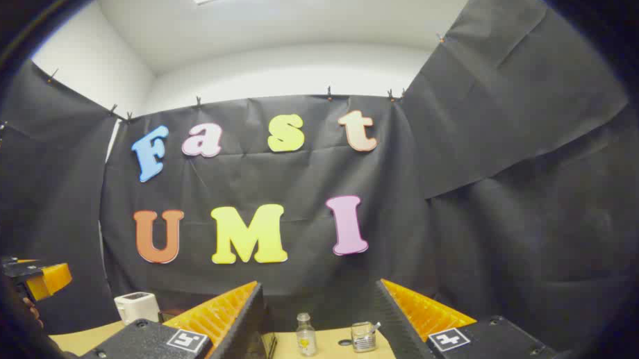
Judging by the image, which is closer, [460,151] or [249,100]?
[460,151]

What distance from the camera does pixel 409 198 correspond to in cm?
107.4

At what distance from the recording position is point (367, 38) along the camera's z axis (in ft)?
7.945

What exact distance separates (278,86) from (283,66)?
0.427m

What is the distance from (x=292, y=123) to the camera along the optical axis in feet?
4.102

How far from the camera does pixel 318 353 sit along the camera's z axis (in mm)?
543

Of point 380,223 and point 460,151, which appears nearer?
point 460,151

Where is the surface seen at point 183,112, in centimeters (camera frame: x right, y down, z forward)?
(-88.8, -52.5, 120.9)

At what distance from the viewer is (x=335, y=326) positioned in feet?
2.687

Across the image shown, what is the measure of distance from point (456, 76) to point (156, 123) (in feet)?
5.729

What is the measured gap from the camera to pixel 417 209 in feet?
3.429

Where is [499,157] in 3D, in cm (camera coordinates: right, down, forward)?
(63.5, -10.7, 59.7)

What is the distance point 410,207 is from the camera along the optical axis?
1.054m

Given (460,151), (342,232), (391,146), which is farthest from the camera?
(391,146)

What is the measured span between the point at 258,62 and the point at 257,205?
2044 millimetres

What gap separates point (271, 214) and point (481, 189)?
922 mm

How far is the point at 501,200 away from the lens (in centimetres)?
58.4
